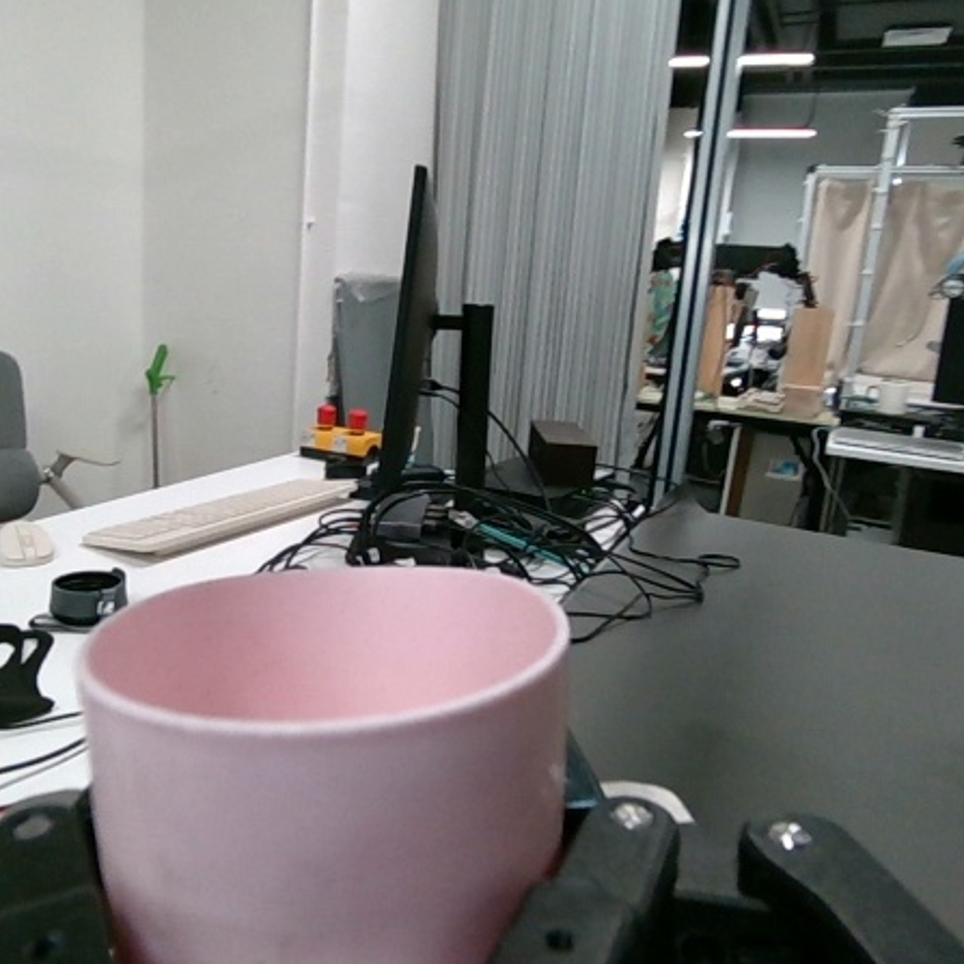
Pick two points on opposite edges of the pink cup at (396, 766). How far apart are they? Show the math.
Real size ≈ 6.1 cm
Endpoints: (93, 766), (563, 766)
Size in the image = 563 - 93 = 470 px
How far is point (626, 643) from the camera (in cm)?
85.9
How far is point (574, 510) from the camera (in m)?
1.275
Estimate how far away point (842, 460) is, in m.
2.435
